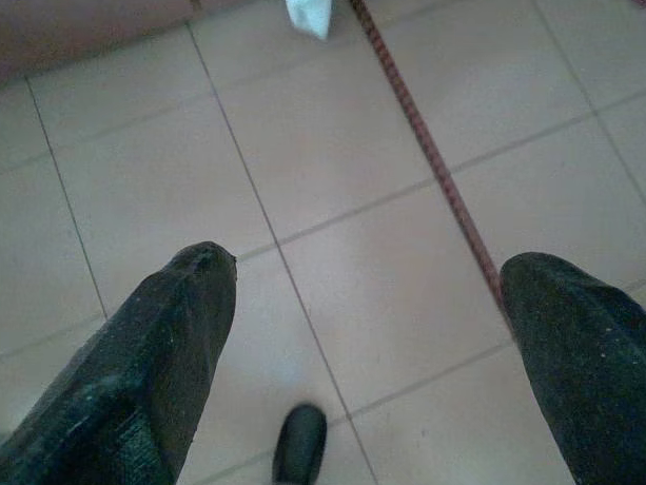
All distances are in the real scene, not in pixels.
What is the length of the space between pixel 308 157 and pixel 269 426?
44.4 centimetres

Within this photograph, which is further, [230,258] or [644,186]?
[644,186]

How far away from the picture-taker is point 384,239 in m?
0.705

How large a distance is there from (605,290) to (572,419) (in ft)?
0.077

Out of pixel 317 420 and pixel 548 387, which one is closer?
pixel 548 387

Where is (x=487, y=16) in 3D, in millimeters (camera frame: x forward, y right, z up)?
(802, 319, 440)

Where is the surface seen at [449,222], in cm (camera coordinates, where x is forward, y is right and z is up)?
(71.4, 21.5, 3.4)

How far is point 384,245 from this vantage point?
2.309ft

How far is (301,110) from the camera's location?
74.0 cm

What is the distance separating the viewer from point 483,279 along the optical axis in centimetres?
69.9

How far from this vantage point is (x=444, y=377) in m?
0.671

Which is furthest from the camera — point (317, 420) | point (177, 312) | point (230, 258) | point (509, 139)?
point (509, 139)

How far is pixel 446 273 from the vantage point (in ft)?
2.288

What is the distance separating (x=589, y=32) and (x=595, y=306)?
0.985 meters

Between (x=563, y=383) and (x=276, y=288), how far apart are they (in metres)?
0.626

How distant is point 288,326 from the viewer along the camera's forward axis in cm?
67.9

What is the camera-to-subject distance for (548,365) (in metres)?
0.081

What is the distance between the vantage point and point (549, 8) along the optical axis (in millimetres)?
819

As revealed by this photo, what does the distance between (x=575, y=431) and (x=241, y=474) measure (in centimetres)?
67.9

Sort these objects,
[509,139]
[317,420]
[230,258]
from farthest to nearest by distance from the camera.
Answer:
[509,139], [317,420], [230,258]

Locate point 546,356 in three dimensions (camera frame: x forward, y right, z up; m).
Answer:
(0.082, 0.044, -0.023)

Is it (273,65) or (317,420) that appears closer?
(317,420)

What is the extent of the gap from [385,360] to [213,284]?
62.6 centimetres
